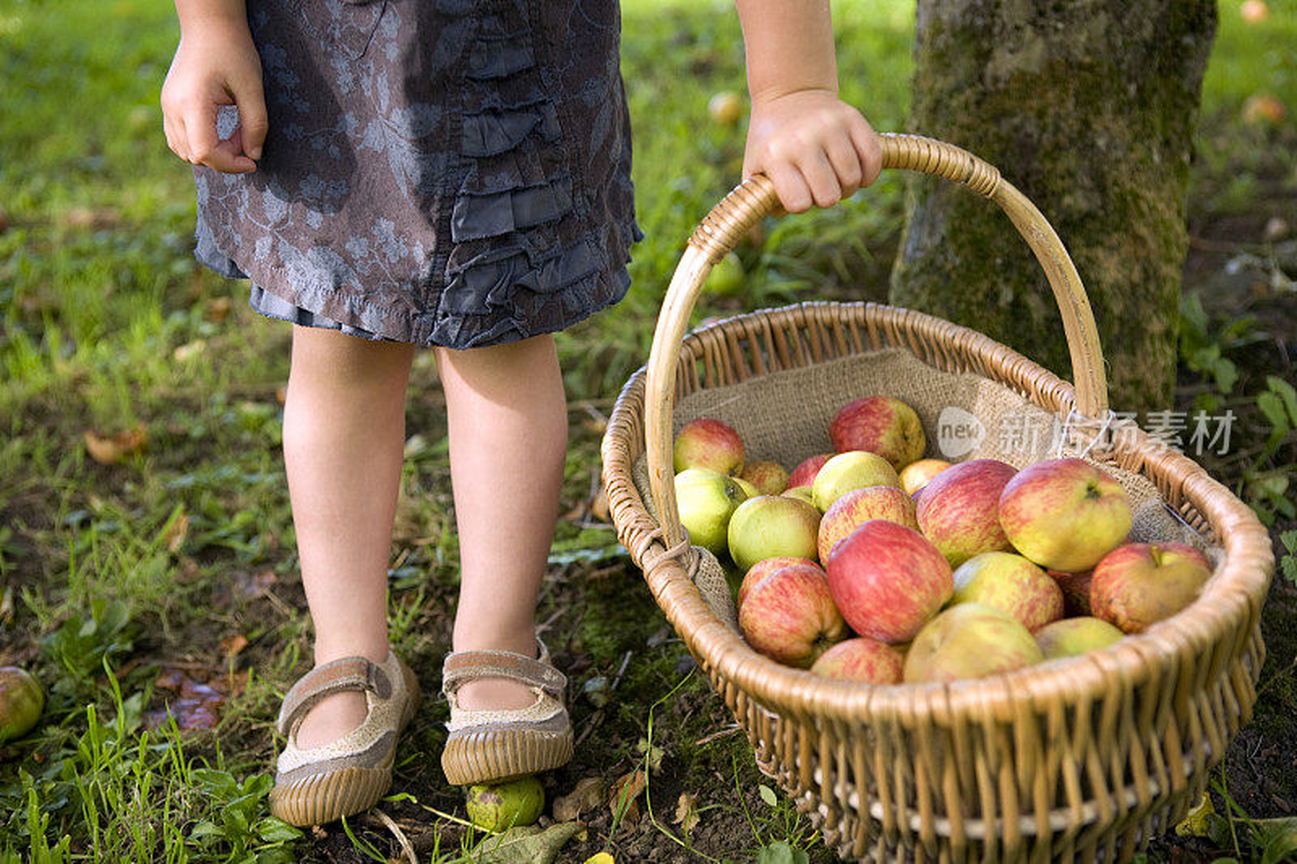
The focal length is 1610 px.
- front-most of the basket handle at <764, 205>, the point at <1038, 739>: The point at <1038, 739>.
- depth at the apple at <970, 645>: 86.9 centimetres.
- the point at <952, 733> distance from viewpoint: 82.2 centimetres.
